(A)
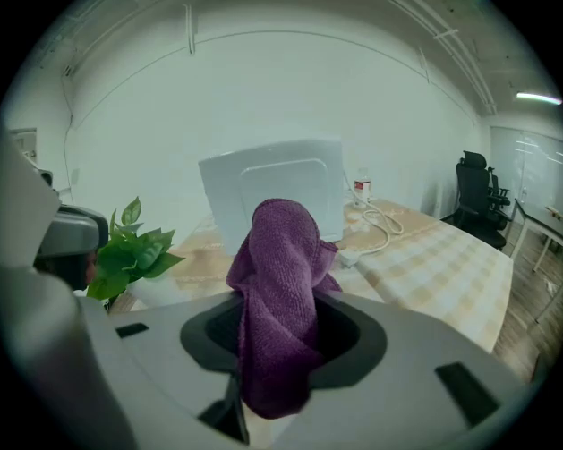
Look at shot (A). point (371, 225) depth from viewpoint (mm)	400
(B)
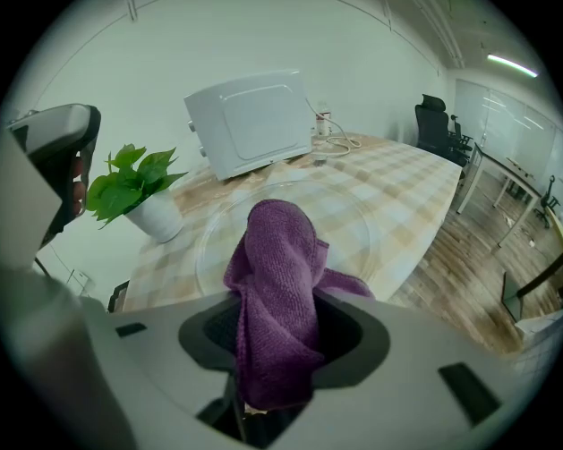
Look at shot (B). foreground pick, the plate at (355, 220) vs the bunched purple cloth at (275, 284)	bunched purple cloth
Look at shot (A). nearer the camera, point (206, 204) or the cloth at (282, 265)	cloth at (282, 265)
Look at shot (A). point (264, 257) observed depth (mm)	85
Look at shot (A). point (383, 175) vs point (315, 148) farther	point (383, 175)
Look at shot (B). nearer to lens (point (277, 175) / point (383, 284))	point (383, 284)
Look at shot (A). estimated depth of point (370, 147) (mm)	894
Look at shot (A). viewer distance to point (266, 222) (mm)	97
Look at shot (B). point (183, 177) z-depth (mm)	615
